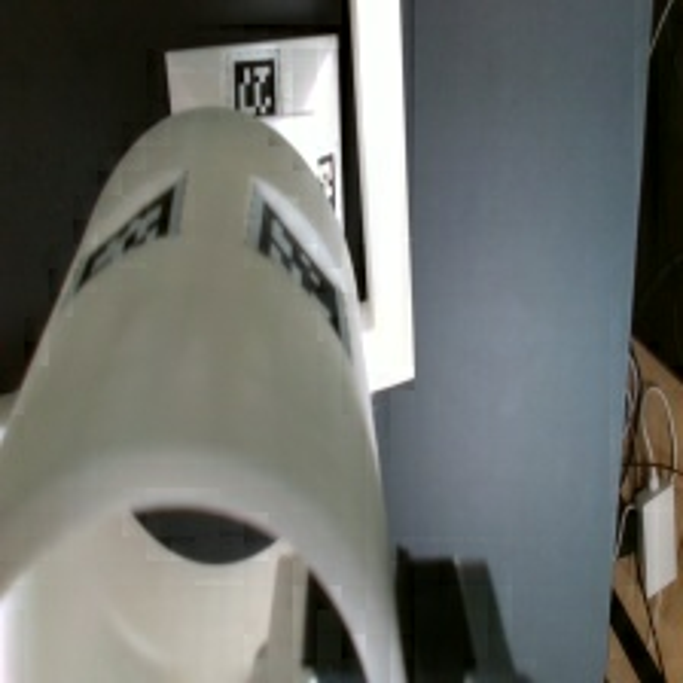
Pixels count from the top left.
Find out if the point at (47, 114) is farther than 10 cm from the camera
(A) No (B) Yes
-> (B)
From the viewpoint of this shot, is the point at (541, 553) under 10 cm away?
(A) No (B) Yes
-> (A)
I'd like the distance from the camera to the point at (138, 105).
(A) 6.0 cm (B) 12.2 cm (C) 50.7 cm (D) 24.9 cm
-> (D)
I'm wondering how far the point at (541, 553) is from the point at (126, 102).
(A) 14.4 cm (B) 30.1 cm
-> (B)
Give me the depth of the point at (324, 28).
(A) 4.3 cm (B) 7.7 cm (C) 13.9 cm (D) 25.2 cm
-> (D)
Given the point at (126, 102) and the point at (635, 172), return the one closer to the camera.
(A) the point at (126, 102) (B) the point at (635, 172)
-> (A)
